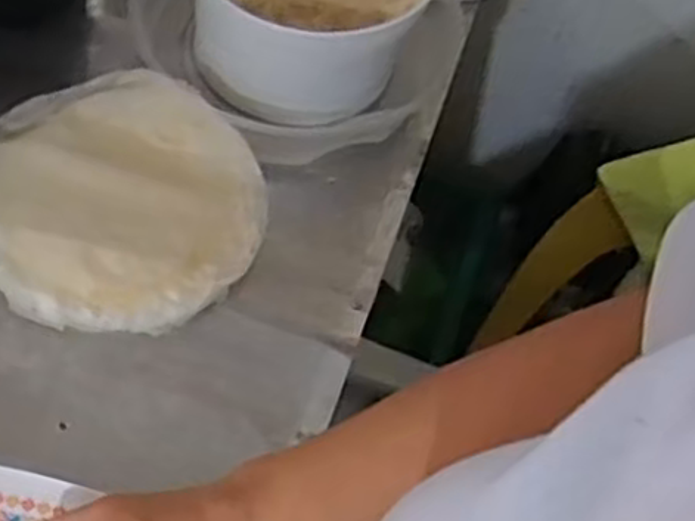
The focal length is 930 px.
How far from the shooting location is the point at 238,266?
2.040 feet

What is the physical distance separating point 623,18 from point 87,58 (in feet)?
1.920

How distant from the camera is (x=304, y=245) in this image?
0.713 metres

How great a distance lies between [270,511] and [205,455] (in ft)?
0.345

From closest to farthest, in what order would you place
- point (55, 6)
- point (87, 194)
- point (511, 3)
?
point (87, 194) < point (55, 6) < point (511, 3)

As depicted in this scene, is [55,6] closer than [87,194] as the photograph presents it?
No

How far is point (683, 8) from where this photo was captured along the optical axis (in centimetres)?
104.8

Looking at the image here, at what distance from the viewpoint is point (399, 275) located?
3.538ft

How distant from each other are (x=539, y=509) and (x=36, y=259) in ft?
1.341

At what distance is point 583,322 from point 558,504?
214 mm

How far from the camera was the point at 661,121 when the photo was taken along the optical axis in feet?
3.538

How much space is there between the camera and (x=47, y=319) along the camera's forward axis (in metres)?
0.564

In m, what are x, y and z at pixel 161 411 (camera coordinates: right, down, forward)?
(-0.114, 0.093, 0.563)

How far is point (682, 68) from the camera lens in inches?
41.13

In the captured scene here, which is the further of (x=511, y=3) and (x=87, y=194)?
(x=511, y=3)

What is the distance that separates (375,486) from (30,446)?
0.720ft

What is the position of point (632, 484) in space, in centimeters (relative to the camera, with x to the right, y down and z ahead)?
(7.0, 5.8, 26.2)

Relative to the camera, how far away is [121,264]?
1.955 feet

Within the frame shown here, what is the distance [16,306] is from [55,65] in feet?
0.831

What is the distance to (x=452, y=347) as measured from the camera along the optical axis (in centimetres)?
102.5

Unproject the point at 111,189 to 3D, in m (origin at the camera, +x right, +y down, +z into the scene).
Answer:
(-0.162, -0.049, 0.627)

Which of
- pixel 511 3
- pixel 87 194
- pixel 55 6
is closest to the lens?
pixel 87 194
